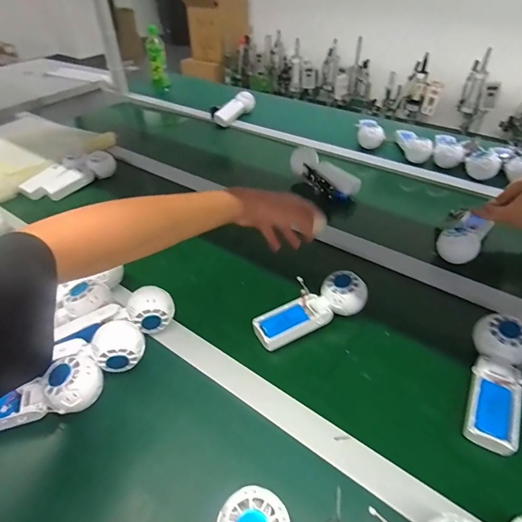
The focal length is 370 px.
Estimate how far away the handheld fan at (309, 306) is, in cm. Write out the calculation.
Edges: (253, 330), (363, 281)
Physical size ≈ 17.9 cm
Apparent size = √((363 - 253)² + (330 - 281)²) = 120 px
Depth = focal length × physical size / apparent size = 370 × 17.9 / 120 = 55.2 cm
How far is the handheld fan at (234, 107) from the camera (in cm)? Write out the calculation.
Edges: (216, 123), (253, 95)
Physical size ≈ 15.0 cm
Apparent size = √((253 - 216)² + (123 - 95)²) = 46 px
Depth = focal length × physical size / apparent size = 370 × 15.0 / 46 = 120.7 cm
